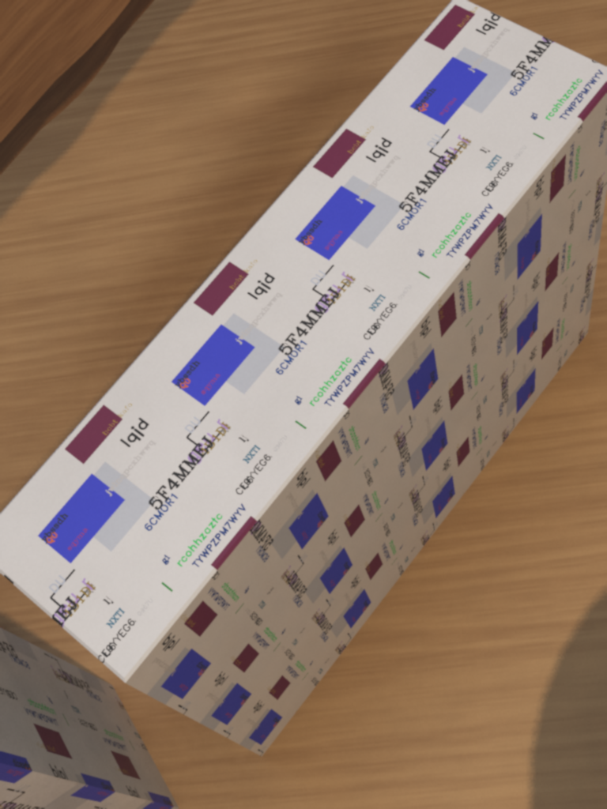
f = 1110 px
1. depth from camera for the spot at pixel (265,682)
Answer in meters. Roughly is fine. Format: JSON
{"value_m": 0.36}
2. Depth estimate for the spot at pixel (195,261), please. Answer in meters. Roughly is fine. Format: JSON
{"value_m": 0.51}
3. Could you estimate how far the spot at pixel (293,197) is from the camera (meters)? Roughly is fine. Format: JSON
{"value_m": 0.32}
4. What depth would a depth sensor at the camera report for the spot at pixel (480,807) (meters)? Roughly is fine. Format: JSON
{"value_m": 0.39}
